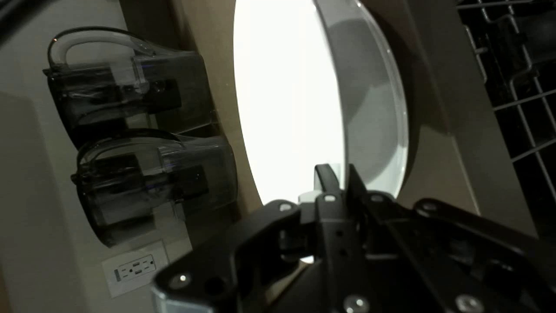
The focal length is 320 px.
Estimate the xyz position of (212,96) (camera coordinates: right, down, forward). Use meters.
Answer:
(-0.132, -0.118, 0.623)

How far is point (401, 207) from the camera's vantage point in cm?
12.5

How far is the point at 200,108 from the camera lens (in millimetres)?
652

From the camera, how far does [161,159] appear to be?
21.98 inches

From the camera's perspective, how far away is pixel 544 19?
0.33 m

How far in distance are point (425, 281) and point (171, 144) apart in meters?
0.52

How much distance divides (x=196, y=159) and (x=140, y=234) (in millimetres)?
175

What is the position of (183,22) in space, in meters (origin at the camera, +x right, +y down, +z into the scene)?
(-0.206, -0.286, 0.675)

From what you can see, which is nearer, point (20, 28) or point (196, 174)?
point (196, 174)

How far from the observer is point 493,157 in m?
0.19

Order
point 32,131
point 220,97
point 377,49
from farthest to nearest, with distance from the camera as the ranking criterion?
point 32,131 > point 220,97 > point 377,49

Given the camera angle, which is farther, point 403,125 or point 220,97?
point 220,97

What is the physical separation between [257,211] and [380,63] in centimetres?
11.5

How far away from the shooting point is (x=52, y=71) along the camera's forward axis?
51.6 cm

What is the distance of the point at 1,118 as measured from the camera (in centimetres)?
65.1

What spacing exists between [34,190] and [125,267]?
239mm

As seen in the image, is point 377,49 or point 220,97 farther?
point 220,97

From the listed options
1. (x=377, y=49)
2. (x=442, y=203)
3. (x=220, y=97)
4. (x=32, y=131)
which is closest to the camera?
(x=442, y=203)

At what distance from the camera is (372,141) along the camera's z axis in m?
0.18

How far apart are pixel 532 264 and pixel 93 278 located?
2.449ft

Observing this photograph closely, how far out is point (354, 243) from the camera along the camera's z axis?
95 mm

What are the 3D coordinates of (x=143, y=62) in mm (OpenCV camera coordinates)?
(-251, -174, 585)
